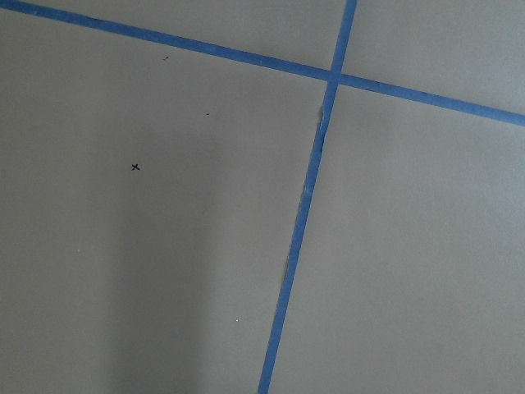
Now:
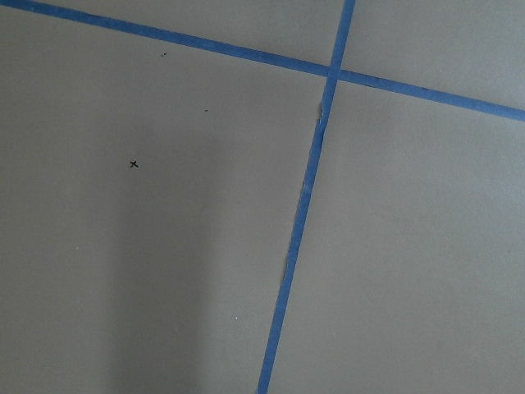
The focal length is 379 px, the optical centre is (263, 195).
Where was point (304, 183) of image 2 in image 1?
[305, 186]
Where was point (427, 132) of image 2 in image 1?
[427, 136]
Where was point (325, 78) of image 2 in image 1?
[325, 82]
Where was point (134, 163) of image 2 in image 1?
[135, 166]
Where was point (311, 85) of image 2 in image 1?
[311, 89]
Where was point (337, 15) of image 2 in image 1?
[338, 19]
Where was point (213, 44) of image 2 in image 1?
[215, 48]
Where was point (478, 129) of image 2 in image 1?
[478, 133]
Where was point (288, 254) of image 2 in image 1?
[288, 256]
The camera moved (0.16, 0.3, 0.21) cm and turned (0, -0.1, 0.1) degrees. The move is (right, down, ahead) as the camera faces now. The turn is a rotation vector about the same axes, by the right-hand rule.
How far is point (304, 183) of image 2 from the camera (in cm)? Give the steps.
In image 1: (305, 186)
Lens distortion: small
Without the rotation = (305, 186) rotated by (0, 0.1, -0.1) degrees = (306, 186)
Shift in y = 186 - 183 = 3 px, too small to triangulate
Estimated depth ≈ 36.3 cm
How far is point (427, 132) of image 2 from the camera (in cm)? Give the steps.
In image 1: (427, 136)
Lens distortion: small
Without the rotation = (427, 136) rotated by (0, 0.1, -0.1) degrees = (428, 136)
Shift in y = 136 - 132 = 4 px, too small to triangulate
Estimated depth ≈ 36.3 cm
